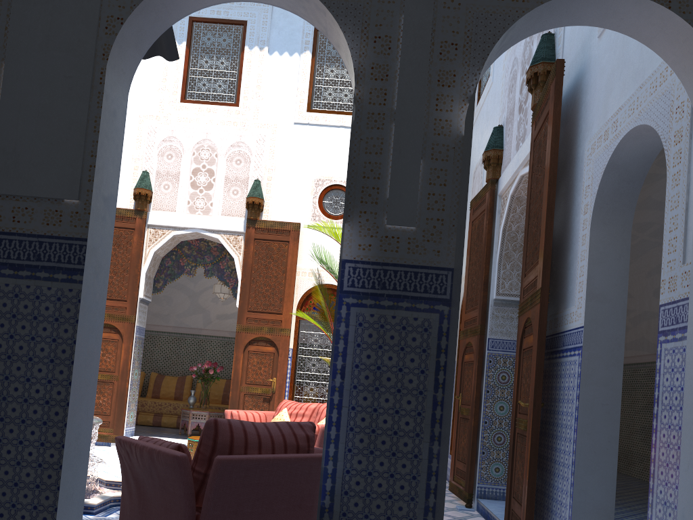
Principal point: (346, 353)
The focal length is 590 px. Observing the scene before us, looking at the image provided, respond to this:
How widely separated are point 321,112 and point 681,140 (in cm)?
511

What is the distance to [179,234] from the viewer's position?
6.39 metres

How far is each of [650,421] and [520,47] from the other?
169 inches

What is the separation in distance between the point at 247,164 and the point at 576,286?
181 inches

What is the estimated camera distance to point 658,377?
6.23 feet

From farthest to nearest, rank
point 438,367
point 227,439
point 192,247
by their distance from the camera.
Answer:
point 192,247 > point 227,439 > point 438,367

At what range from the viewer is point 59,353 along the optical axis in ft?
5.42

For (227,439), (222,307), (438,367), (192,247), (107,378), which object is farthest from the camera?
(222,307)

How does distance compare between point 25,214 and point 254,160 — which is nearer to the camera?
point 25,214

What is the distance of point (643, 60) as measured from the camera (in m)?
2.23

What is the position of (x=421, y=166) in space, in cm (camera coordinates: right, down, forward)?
(21, -53, 166)

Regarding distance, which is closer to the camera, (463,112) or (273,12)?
(463,112)

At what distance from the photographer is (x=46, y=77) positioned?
1.69m

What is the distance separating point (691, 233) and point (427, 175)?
0.84m

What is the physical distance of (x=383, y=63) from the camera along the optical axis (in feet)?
5.52

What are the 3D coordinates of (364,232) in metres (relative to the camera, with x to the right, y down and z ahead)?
(0.05, -0.34, 1.66)

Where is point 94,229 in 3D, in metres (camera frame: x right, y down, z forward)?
(-0.66, -0.32, 1.55)

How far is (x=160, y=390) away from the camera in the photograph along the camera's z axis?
328 inches

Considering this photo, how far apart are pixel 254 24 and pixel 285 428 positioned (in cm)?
564

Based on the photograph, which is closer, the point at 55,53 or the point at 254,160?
the point at 55,53

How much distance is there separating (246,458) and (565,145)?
89.2 inches

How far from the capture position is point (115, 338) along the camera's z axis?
6258 millimetres

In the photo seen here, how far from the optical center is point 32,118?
169 centimetres
